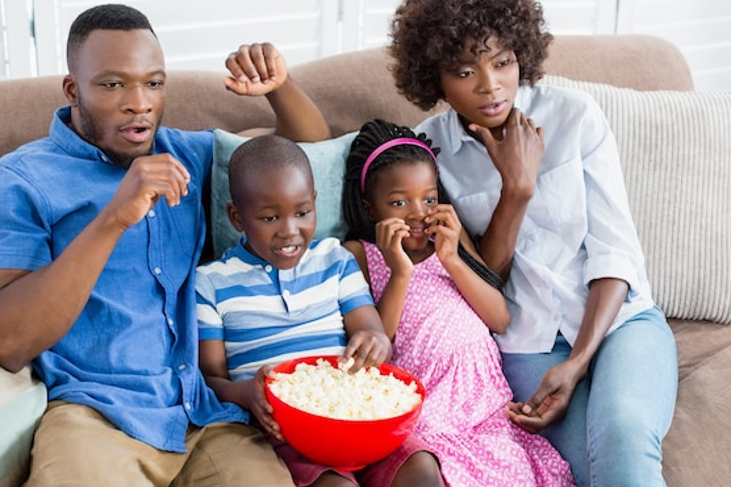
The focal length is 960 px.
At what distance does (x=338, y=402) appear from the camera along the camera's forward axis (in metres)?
1.52

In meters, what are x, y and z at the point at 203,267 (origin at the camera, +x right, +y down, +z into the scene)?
(-0.31, 0.05, 1.82)

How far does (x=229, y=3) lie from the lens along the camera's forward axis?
275 cm

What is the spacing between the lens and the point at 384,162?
1918 mm

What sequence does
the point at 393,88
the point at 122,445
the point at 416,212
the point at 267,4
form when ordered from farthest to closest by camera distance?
the point at 267,4 > the point at 393,88 > the point at 416,212 > the point at 122,445

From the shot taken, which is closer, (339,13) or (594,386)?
(594,386)

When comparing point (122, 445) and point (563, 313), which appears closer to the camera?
point (122, 445)

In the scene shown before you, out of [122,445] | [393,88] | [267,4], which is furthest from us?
[267,4]

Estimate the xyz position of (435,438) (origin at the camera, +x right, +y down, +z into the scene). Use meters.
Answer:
(0.13, 0.35, 1.72)

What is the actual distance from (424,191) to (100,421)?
2.44ft

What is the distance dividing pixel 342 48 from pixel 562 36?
71 cm

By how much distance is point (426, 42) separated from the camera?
2.01 m

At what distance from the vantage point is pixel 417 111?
2292mm

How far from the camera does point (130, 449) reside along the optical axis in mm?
1543

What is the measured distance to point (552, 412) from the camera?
5.83 ft

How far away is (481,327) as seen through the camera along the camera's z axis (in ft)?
6.27

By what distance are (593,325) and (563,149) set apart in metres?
0.37

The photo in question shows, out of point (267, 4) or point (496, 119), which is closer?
point (496, 119)

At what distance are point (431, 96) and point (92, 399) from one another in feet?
3.20

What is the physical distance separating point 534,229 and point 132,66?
2.86 ft

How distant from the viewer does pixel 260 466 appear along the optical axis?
5.17ft

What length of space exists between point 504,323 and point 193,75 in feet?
2.89

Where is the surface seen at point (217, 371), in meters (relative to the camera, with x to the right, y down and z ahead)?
(-0.27, 0.23, 1.75)
